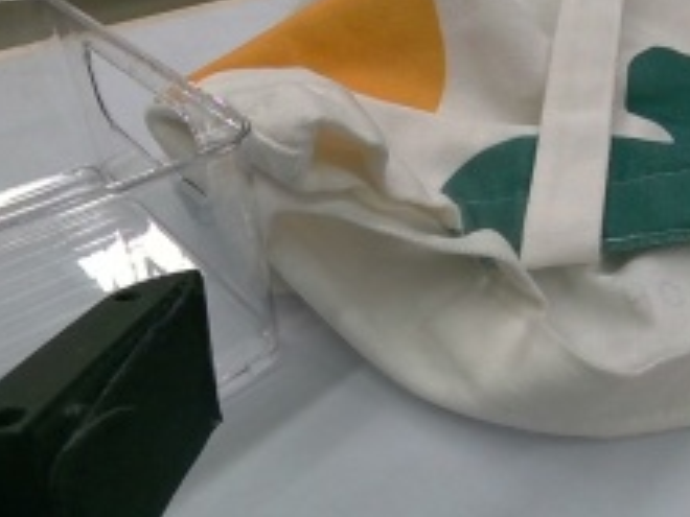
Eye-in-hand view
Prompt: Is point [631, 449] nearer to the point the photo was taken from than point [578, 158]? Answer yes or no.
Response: Yes

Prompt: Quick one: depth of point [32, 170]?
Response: Approx. 31.1 centimetres

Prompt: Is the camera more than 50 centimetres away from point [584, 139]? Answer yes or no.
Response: No

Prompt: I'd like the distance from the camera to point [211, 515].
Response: Approx. 17.8 centimetres

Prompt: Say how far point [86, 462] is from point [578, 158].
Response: Approx. 18.2 centimetres

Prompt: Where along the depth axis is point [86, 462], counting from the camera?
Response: Approx. 7.1 centimetres

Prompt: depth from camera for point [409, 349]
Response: Approx. 19.8 centimetres

